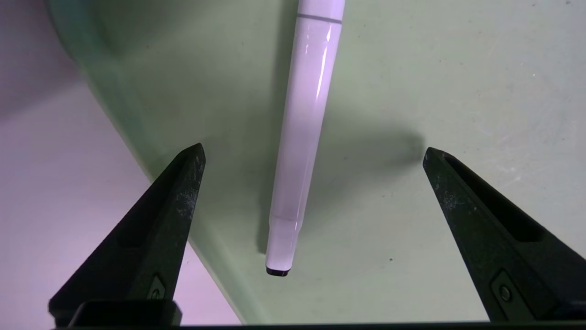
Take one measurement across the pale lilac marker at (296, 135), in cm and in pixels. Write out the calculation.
Physical size ≈ 1.6 cm
Edge pixels: (281, 133), (319, 139)
Size in the image = √((319 - 281)² + (139 - 133)²) = 38 px
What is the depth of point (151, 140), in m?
0.14
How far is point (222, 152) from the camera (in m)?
0.14
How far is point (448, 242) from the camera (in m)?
0.15
